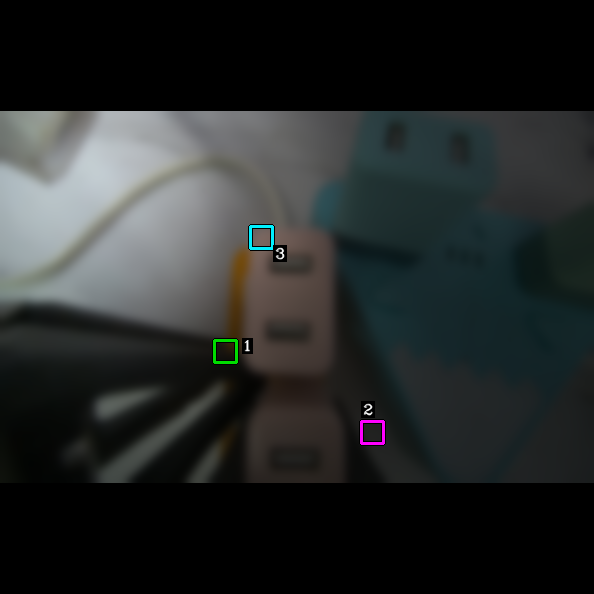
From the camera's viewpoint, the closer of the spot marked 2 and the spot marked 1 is the spot marked 1.
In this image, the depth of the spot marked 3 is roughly 61 mm.
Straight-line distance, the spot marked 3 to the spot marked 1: 48 mm.
